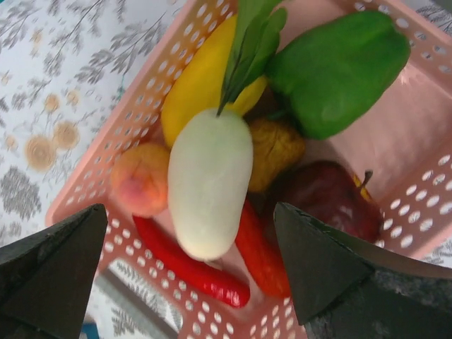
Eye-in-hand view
Is the white radish near (210, 167) to the gripper's left or to its right?
I'm going with right.
Is the pink basket near (416, 139) to the gripper's left or to its right?
I'm going with right.
Is the peach near (139, 169) to the gripper's left or to its right?
I'm going with left.
